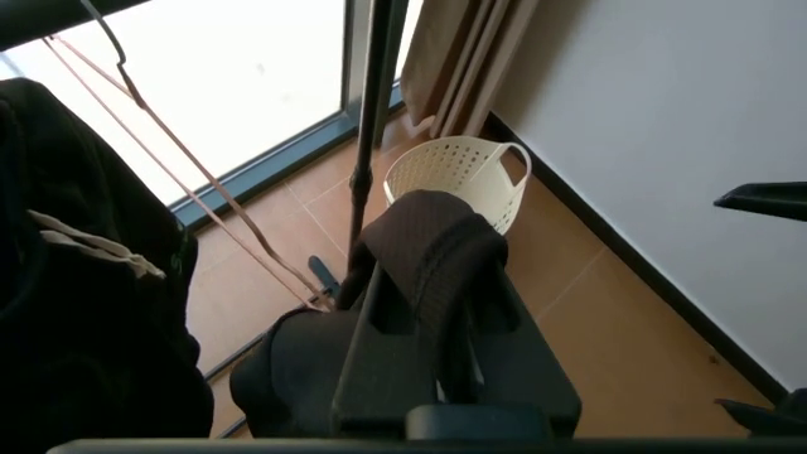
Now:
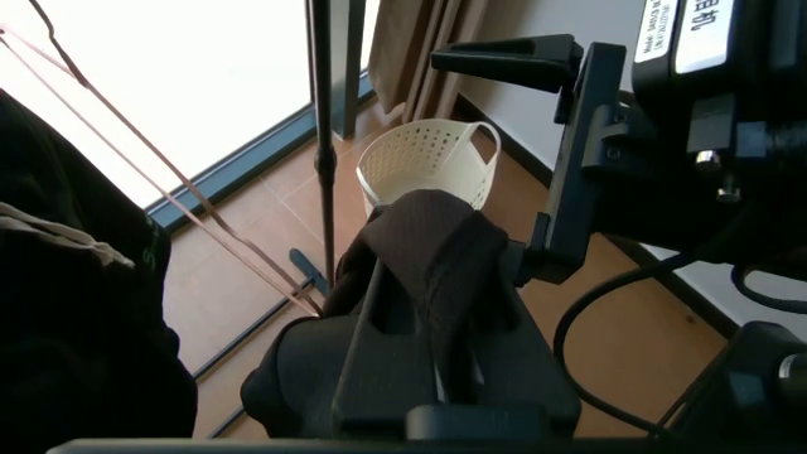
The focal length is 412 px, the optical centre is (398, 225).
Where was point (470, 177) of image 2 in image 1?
[497, 197]
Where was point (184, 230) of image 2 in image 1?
[206, 229]
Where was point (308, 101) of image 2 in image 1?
[337, 109]
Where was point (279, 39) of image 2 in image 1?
[315, 46]
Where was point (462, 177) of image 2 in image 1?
[488, 196]
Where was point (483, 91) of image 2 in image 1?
[515, 111]
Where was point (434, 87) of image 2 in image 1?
[466, 103]
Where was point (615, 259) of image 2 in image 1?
[637, 292]
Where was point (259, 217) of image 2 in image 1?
[281, 221]
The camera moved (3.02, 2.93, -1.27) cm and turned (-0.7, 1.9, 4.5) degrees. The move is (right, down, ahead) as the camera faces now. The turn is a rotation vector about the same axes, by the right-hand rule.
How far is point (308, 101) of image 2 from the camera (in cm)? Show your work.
Match in image 1: (337, 109)
Lens distortion: small
With the camera's turn undone = (337, 109) rotated by (0.7, -1.9, -4.5) degrees = (314, 109)
Parallax in y = 109 - 101 = 8 px, too small to triangulate
Depth by eye ≈ 165.0 cm
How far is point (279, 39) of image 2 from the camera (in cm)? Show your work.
Match in image 1: (315, 46)
Lens distortion: small
With the camera's turn undone = (315, 46) rotated by (0.7, -1.9, -4.5) degrees = (286, 46)
Parallax in x = 286 - 279 = 7 px, too small to triangulate
Depth by eye ≈ 136.6 cm
